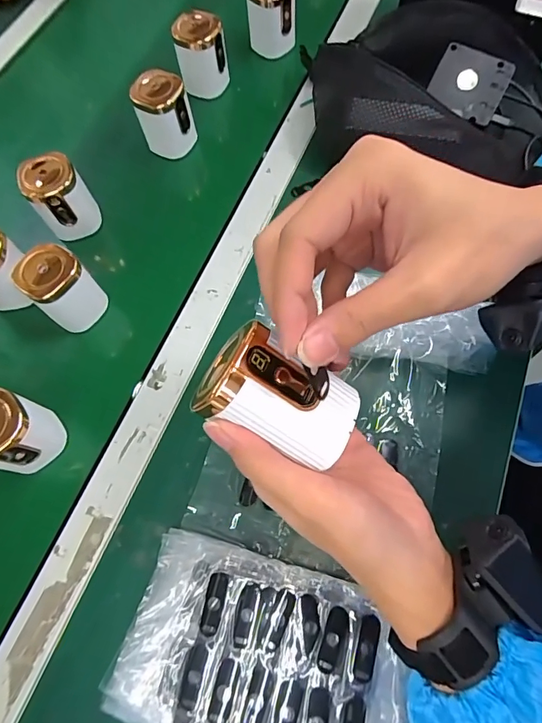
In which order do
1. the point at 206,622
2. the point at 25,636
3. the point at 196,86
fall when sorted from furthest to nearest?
the point at 196,86 > the point at 25,636 > the point at 206,622

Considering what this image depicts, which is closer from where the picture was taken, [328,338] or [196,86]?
[328,338]

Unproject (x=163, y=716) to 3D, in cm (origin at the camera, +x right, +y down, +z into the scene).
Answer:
(-7.3, 24.3, 30.0)

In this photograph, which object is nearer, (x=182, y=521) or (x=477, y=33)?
(x=182, y=521)

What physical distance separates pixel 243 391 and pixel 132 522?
0.235 m

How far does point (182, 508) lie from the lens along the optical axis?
0.371 m

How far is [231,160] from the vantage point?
23.88 inches

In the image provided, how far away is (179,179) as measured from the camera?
595 mm

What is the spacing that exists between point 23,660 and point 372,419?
0.341 metres

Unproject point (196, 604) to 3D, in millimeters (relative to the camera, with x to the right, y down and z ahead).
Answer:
(-55, 180, 322)

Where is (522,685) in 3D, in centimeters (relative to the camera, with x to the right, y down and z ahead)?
(13.5, 17.3, 23.1)

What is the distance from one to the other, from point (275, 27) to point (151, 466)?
0.565 metres

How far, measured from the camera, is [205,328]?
439mm

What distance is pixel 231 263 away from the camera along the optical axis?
463 mm

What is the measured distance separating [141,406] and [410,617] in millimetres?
285

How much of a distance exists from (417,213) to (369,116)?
335mm

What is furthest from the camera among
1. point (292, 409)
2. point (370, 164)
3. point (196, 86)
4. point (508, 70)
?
point (196, 86)

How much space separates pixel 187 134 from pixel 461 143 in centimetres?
30.8

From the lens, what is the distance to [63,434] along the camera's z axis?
0.408 meters

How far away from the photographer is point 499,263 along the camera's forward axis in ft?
0.605

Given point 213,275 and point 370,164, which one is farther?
point 213,275

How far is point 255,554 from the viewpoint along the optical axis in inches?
13.40

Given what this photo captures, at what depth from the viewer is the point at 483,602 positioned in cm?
23.5
